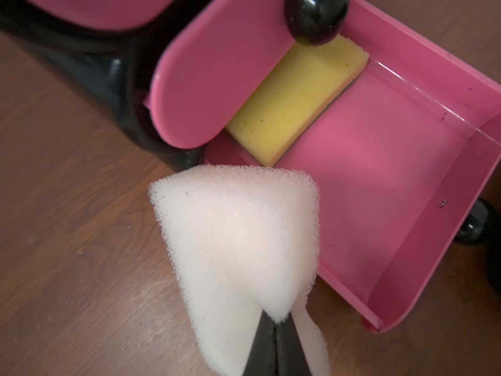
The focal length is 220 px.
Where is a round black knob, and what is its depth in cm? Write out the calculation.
Position in the image: (314, 18)
Endpoints: (285, 22), (343, 22)
Apparent span = 343 - 285 = 58 px
Actual span ~ 2.7 cm
Depth = focal length * actual span / apparent span = 220 * 2.7 / 58 = 10.2 cm
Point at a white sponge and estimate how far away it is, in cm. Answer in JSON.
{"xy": [237, 216], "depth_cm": 9.1}
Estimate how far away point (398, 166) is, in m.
0.17
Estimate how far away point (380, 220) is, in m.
0.16
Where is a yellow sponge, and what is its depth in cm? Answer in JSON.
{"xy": [312, 73], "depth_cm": 16.3}
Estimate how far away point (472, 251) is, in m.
0.16
